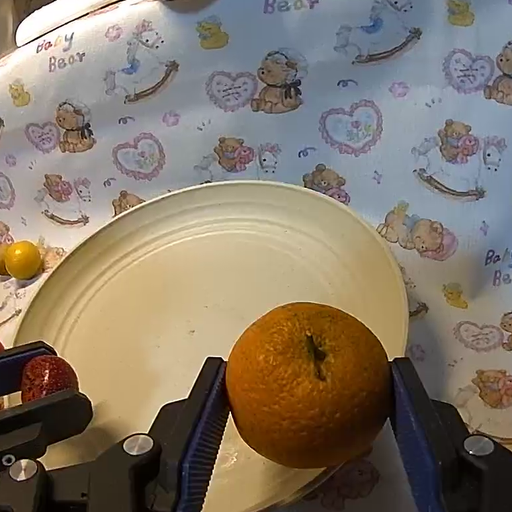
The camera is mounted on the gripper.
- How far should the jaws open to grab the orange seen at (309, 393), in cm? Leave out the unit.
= 4.4
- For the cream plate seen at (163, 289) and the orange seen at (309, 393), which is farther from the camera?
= cream plate
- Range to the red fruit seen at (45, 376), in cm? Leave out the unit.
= 12.3
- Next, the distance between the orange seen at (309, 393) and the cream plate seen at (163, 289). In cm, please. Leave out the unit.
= 14.1
